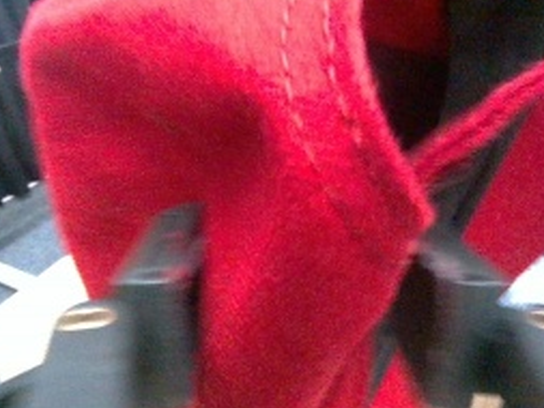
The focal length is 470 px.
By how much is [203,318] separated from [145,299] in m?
0.015

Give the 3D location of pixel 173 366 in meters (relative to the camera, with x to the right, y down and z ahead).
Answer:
(-0.016, 0.026, 0.072)

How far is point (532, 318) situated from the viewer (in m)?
0.073

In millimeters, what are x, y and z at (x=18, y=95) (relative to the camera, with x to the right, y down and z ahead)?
(-1214, -519, 2192)

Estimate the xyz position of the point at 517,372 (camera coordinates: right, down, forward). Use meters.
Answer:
(0.036, 0.025, 0.069)

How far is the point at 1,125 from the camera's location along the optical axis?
214.4cm

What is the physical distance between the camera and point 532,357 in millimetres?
65

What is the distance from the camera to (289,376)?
94mm

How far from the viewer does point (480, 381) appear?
7.9cm

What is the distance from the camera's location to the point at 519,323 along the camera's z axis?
7.2 cm

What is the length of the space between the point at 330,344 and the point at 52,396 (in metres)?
0.054

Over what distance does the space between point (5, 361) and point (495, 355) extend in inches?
19.50

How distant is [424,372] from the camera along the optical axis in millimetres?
83

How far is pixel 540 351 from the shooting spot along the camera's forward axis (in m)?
0.066

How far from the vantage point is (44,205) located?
2170mm

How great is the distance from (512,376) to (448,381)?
11 millimetres
